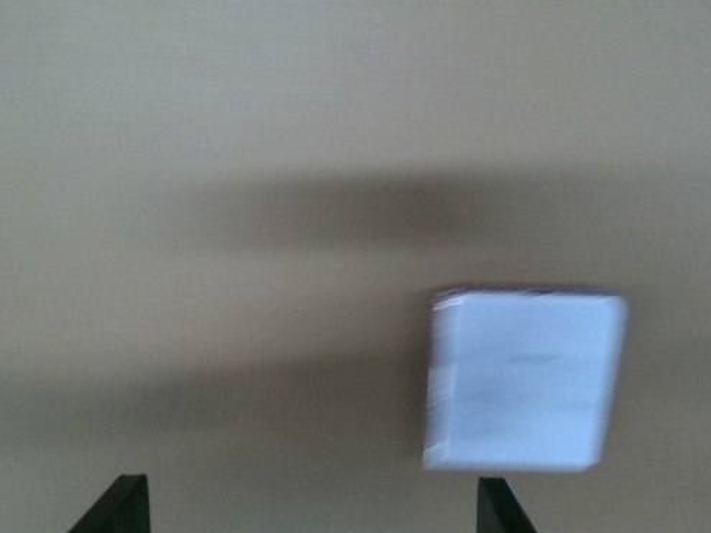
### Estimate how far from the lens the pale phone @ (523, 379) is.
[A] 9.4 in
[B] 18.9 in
[A] 9.4 in

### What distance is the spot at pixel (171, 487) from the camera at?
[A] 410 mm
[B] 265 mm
[B] 265 mm

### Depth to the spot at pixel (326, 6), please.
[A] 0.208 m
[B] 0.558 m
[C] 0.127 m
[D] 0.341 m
[A] 0.208 m

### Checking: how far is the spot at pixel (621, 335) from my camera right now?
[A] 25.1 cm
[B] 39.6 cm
[A] 25.1 cm

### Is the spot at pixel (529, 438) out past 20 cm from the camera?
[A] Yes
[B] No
[A] Yes

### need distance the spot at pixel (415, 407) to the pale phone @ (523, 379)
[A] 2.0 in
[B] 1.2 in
[A] 2.0 in

